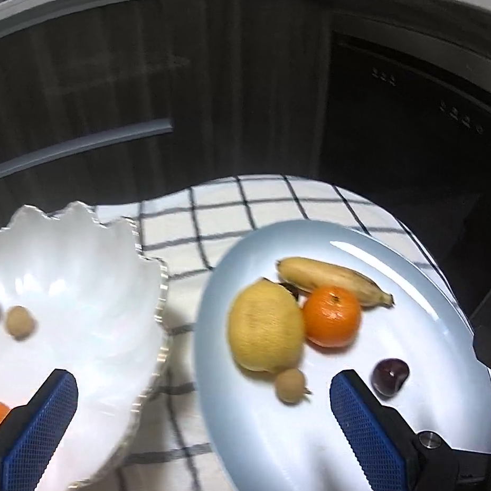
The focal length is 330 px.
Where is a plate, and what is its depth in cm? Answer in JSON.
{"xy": [291, 463], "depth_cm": 18.4}
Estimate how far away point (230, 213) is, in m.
0.361
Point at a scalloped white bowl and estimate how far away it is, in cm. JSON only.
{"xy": [82, 277], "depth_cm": 29.1}
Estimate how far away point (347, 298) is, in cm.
22.2
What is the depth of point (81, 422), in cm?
20.8
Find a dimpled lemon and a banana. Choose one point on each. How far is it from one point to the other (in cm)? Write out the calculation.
Dimpled lemon: pixel (264, 318), depth ≈ 20.2 cm
Banana: pixel (302, 272), depth ≈ 26.1 cm
Difference in the image plane ≈ 5.3 cm
Depth difference = 26.1 - 20.2 = 5.9 cm
Straight-line distance = sqrt(difference in the image plane^2 + depth difference^2) = sqrt(5.3^2 + 5.9^2) = 7.9 cm
